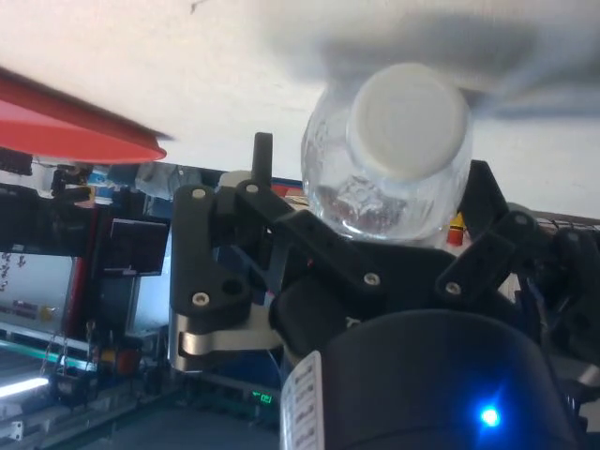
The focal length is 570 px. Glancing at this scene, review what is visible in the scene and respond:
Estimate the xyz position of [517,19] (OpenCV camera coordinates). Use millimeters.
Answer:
(57, -57, 153)

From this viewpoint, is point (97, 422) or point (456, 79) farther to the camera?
point (97, 422)

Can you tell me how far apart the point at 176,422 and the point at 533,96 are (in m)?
4.37

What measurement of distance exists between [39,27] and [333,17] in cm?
13.3

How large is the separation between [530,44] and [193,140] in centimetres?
37.5

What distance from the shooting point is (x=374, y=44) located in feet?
0.62

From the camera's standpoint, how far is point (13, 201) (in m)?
2.13

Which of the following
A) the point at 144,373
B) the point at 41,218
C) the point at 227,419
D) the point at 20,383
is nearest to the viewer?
the point at 41,218

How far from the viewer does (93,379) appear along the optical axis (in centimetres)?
345.8

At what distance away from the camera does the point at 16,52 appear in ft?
0.93

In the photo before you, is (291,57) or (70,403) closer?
(291,57)

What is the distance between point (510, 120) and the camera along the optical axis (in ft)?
0.86

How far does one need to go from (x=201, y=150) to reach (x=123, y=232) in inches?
101.51

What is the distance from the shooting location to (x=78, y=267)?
441.1 cm

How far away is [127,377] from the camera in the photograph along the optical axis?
3.81 metres

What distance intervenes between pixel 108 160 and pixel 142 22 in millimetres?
362

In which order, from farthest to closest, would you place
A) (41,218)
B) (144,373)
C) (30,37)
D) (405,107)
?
(144,373), (41,218), (30,37), (405,107)

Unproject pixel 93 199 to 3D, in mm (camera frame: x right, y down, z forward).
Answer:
(-898, -154, 2470)

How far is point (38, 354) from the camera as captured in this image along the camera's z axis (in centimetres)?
415.6

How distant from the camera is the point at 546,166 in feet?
1.20

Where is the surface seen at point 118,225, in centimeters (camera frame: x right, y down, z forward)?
(-94.7, -4.9, 296.0)

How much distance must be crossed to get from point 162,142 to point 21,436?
287.1 centimetres

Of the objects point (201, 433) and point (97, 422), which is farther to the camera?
point (201, 433)
